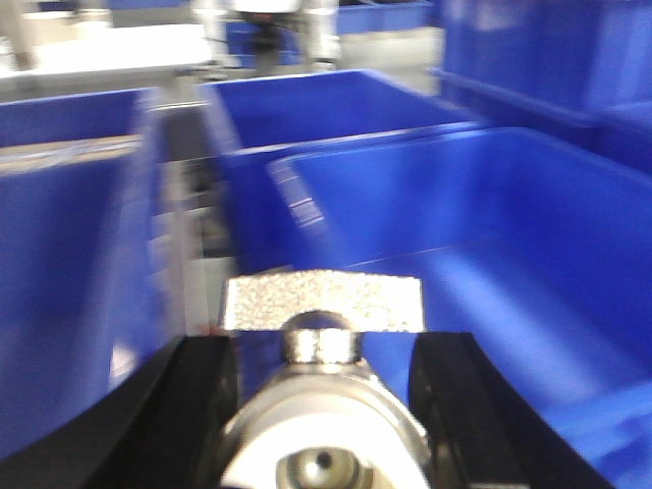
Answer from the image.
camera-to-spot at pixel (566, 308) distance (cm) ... 55.0
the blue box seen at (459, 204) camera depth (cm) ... 64.7
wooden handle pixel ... No wooden handle in this image
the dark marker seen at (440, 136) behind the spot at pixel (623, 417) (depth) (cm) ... Not found
